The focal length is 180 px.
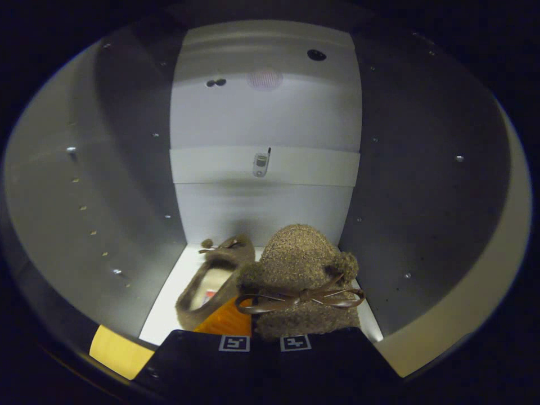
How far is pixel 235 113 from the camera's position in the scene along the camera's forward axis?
0.909 ft

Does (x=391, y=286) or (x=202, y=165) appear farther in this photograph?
(x=202, y=165)

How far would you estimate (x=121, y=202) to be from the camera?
0.577 ft

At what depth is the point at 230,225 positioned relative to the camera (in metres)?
0.37

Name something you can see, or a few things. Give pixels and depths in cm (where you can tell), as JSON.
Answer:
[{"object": "cabinet floor", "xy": [163, 315], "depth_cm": 19.4}, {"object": "fuzzy brown shoe", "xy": [301, 270]}, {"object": "mobile phone", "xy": [260, 164], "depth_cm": 31.4}, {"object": "open shoe cabinet", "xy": [263, 117], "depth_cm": 28.1}]

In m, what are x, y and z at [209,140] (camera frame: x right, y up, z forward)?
(-0.105, 0.125, 0.295)

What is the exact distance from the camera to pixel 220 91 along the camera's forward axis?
10.15 inches

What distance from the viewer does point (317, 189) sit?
334 millimetres

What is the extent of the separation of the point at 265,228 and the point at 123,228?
262 mm

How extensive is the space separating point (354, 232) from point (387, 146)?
0.628 ft

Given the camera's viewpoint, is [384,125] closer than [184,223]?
Yes

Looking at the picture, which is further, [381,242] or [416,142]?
[381,242]

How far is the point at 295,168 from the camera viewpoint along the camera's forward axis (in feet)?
1.04

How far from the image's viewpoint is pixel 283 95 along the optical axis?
0.26 meters

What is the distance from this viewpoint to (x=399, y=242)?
0.19 m

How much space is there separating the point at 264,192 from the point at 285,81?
23.7 cm

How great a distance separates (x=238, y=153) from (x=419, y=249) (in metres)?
0.31

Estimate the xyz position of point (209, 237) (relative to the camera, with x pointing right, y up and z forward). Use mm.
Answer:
(-132, -87, 382)
